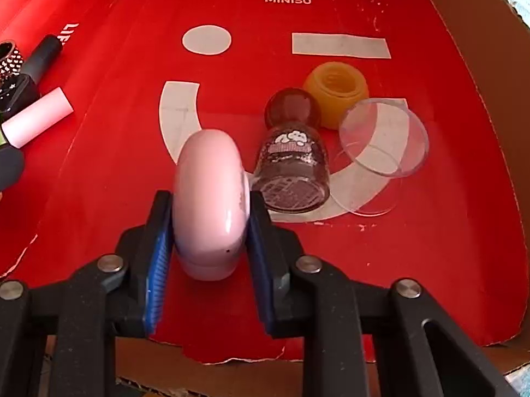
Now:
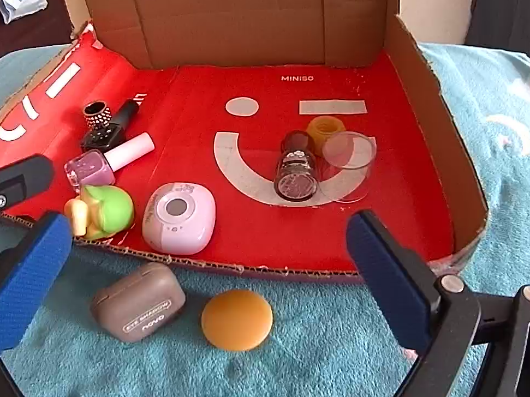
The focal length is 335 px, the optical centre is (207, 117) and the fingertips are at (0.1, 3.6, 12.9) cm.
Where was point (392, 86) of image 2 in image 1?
[427, 23]
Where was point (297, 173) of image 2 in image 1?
[295, 176]
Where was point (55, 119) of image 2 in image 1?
out of view
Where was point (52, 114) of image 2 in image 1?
out of view
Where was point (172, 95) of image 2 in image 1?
[109, 26]
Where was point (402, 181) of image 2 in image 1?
[452, 180]
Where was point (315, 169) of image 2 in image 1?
[322, 160]
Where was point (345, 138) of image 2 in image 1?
[367, 105]
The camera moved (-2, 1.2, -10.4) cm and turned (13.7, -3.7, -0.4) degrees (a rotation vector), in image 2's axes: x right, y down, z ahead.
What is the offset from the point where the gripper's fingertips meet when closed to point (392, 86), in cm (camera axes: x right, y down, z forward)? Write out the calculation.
Same point in image 1: (427, 23)
Lens distortion: too large to triangulate
Depth ≈ 28.1 cm
Right of the camera ≈ 17.5 cm
Down from the camera ≈ -2.9 cm
From the fingertips = (right, down, depth) - fingertips = (17.5, -2.9, 28.1) - (0.1, 3.6, 12.9) = (17.4, -6.5, 15.2) cm
Between the fingers? no
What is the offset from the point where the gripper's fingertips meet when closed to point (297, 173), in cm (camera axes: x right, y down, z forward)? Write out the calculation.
Same point in image 1: (295, 176)
Lens distortion: small
Corrected for the turn = (295, 176) rotated by (-13.7, 3.7, 0.4) degrees = (326, 267)
Shift in y = 267 - 173 = 94 px
Pixels from centre = 267 - 117 = 150 px
Depth = (focal length · move down - pixels from centre · move ahead) / shift = (335 · 1.2 - 150 · (-10.4)) / 94 = (402 - (-1560)) / 94 = 1962 / 94 = 20.9 cm
Right of the camera ≈ 5.8 cm
Down from the camera ≈ 3.6 cm
From the fingertips = (right, down, depth) - fingertips = (5.8, 3.6, 20.9) - (0.1, 3.6, 12.9) = (5.7, 0.0, 8.0) cm
Between the fingers? no
